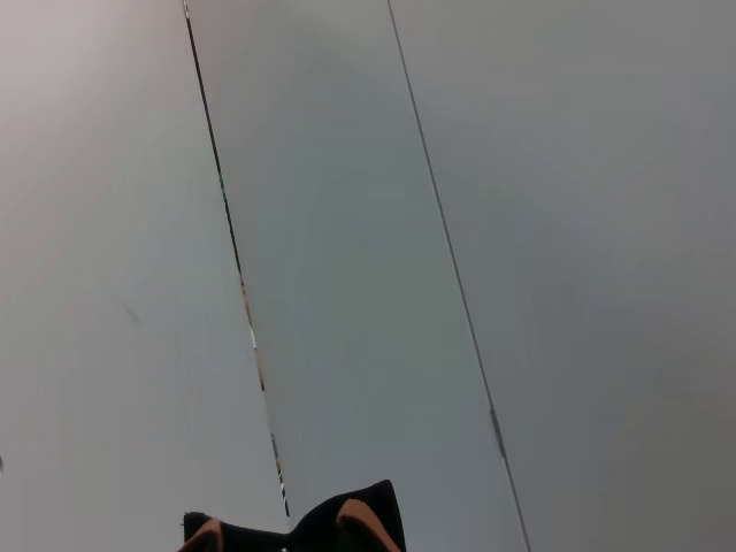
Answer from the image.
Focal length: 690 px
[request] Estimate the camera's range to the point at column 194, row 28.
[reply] 104.2 cm
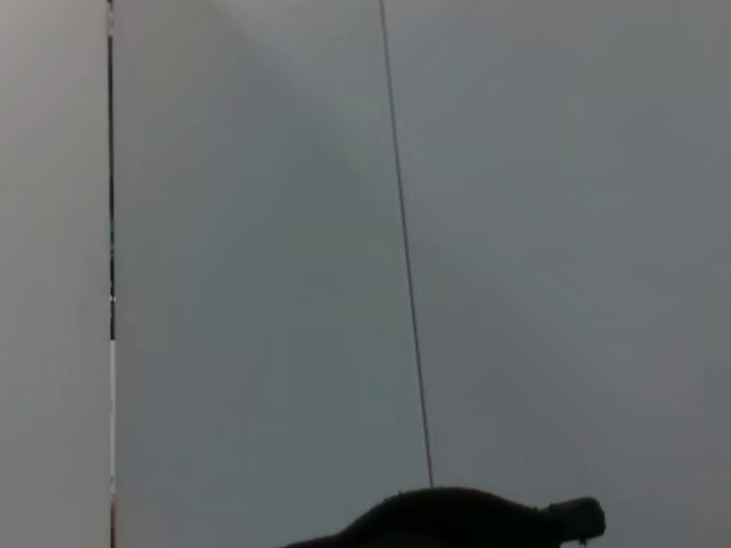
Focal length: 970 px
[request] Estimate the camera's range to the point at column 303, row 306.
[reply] 82.7 cm
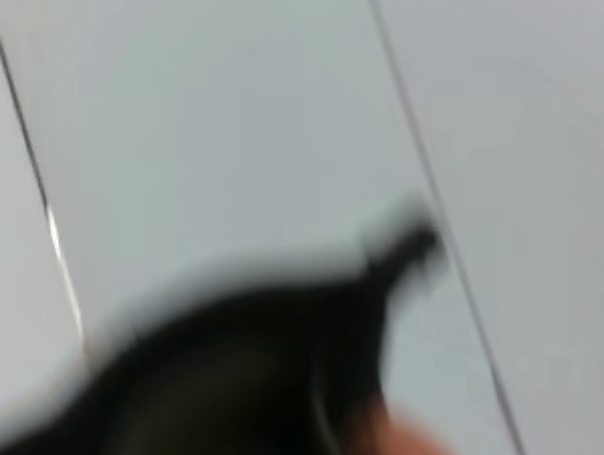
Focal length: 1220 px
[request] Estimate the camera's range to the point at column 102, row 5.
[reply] 86.8 cm
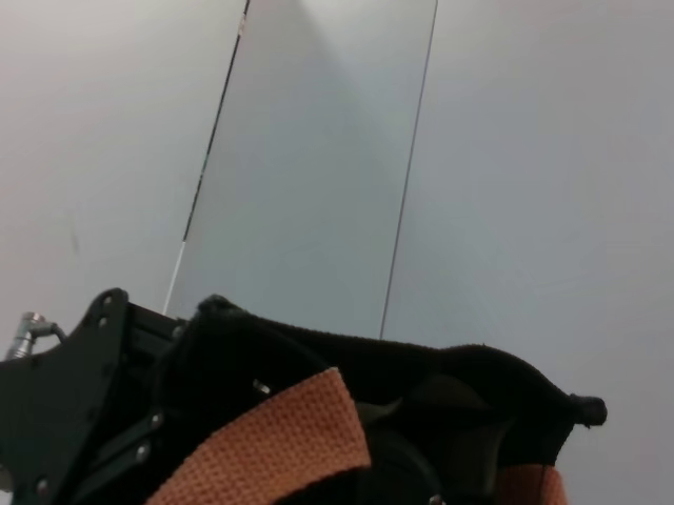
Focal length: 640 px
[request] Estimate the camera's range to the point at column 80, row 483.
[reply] 18.2 cm
